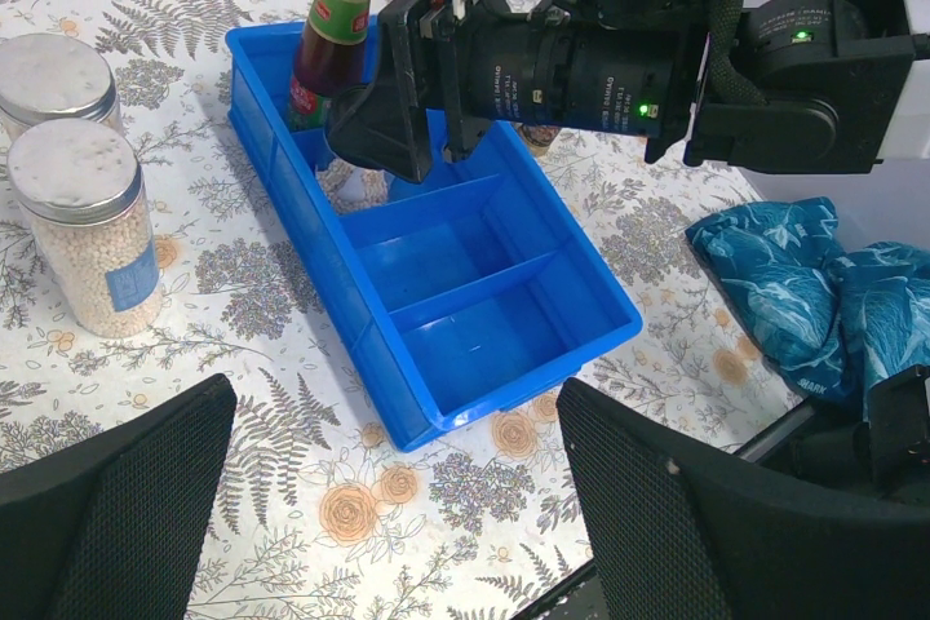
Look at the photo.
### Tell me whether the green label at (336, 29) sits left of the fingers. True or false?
True.

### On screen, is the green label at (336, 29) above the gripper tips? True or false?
True.

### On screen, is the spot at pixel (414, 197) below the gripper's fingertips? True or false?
False.

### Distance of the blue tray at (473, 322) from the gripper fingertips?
About 13.0 inches.

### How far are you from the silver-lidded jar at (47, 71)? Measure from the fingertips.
About 10.6 inches.

